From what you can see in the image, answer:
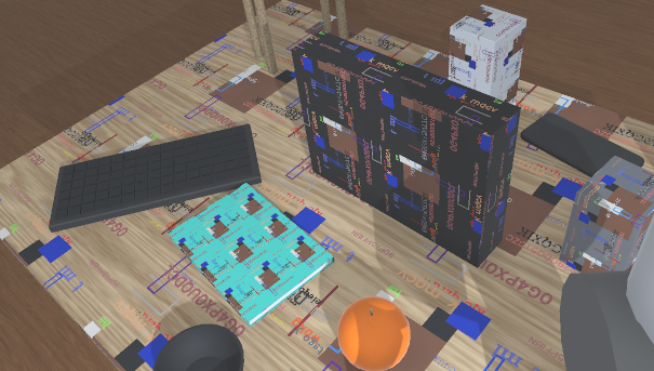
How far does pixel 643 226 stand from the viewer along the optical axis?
578 mm

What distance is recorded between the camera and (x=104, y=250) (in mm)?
775

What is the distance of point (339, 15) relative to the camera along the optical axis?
102.1 cm

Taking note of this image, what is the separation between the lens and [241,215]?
77.6 centimetres

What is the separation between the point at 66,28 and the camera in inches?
101.71

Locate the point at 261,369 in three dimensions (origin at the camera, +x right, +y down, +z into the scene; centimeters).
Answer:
(-7.1, 19.8, 62.8)

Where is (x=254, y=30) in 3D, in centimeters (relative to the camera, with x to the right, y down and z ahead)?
(-13.1, -28.0, 103.3)

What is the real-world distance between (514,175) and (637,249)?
0.205 m

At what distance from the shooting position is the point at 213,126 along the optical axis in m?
0.941

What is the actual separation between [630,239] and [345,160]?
34.1cm

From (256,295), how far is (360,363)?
0.532 feet

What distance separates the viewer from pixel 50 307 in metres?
1.485

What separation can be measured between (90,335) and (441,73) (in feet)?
2.186

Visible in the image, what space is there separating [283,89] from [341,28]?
6.40 inches

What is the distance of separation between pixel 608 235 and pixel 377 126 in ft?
0.881

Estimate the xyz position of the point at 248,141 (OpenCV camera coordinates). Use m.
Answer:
(-0.121, -0.069, 0.881)

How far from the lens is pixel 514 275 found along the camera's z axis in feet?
2.214

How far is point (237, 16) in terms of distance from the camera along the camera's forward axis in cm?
247.9
